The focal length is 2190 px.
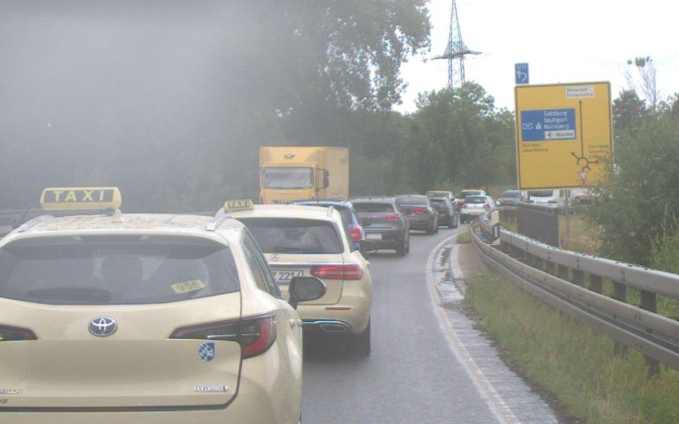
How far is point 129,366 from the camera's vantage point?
970 centimetres

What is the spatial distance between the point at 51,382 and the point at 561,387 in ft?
26.7

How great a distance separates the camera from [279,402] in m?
9.81

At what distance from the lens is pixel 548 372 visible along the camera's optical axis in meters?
18.0

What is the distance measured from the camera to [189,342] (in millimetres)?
9664

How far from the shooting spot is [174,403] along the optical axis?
9.71 metres

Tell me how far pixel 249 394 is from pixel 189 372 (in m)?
0.29

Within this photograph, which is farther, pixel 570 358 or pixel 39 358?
pixel 570 358

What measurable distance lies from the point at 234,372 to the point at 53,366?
0.80m

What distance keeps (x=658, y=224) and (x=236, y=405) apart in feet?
76.4

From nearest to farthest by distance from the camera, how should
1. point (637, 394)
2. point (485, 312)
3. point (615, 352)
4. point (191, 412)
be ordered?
point (191, 412) → point (637, 394) → point (615, 352) → point (485, 312)

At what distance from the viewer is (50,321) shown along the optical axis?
9.77 meters

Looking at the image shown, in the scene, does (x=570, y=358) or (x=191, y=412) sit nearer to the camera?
(x=191, y=412)

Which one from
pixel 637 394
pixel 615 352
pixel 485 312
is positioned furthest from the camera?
pixel 485 312

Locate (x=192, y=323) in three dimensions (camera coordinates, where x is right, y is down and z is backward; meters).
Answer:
(-0.66, 0.49, -9.76)

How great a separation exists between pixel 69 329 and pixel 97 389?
298mm

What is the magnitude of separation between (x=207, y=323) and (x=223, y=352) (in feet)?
0.50

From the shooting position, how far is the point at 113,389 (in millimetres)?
9678

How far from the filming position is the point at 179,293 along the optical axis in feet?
32.4

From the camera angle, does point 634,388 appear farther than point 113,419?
Yes

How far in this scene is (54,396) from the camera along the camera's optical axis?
9696mm

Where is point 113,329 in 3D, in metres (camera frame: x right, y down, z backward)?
(-1.00, 0.52, -9.67)

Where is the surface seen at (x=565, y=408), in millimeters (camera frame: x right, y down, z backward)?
(1650, 1425, -15930)
